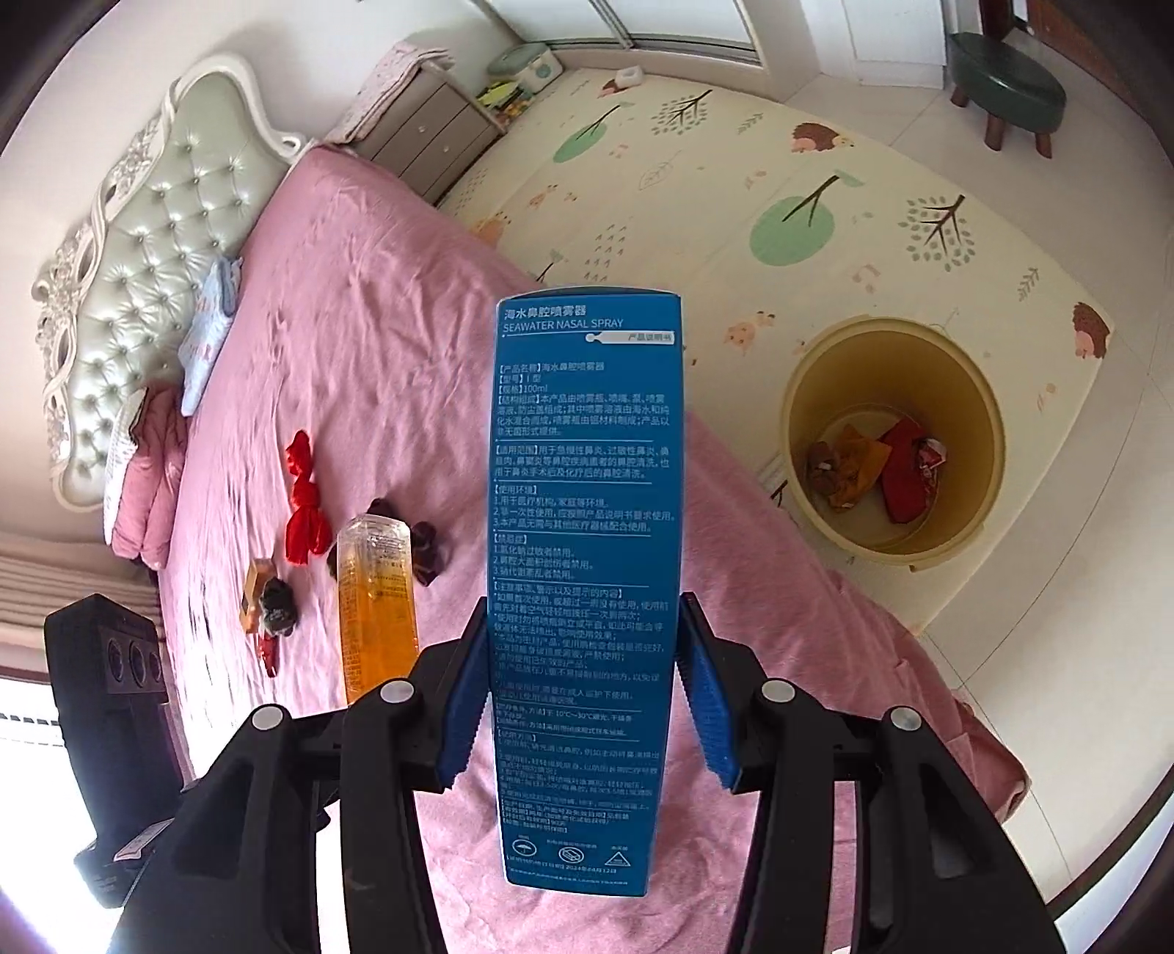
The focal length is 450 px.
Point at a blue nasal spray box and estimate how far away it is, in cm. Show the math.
Position in the image: (588, 558)
Edges: (487, 590), (680, 593)
Span in the image = sqrt((680 - 487)^2 + (593 - 590)^2) = 193 px
Physical span ≈ 4.5 cm
Distance from the camera = focal length * physical span / span in the image = 450 * 4.5 / 193 = 10.5 cm
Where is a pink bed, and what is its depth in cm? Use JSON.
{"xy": [353, 309], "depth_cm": 49.7}
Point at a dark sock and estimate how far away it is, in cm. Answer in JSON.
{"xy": [279, 606], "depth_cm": 45.9}
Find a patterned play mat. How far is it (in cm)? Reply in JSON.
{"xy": [844, 213], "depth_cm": 68.0}
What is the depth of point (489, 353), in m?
0.361
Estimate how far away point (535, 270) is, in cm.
104.4
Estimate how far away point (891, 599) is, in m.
0.593
